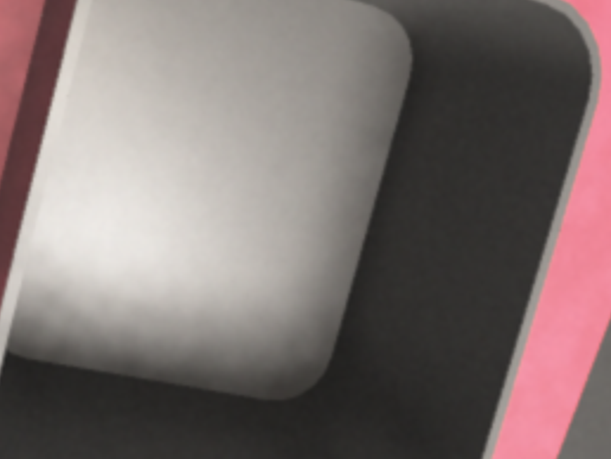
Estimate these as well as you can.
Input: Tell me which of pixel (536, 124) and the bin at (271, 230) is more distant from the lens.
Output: bin at (271, 230)
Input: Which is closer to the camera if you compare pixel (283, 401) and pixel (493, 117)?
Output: pixel (493, 117)
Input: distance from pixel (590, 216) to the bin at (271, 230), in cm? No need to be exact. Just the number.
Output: 10
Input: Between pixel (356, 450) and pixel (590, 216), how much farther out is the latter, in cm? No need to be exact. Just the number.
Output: 6
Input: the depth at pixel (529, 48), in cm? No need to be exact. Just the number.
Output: 21
